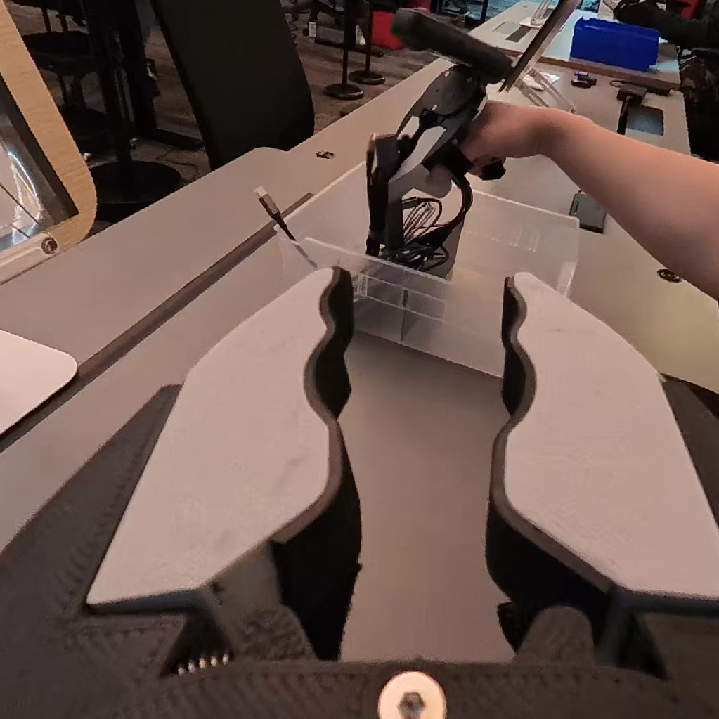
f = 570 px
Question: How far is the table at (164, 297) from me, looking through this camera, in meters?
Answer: 0.642 m

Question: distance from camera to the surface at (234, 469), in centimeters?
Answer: 8.2 cm

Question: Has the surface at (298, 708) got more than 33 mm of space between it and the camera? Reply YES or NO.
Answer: YES

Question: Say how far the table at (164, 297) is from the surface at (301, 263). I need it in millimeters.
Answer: 163 mm

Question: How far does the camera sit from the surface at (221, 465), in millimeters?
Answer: 83 mm

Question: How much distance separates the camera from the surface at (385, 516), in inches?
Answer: 17.6 in

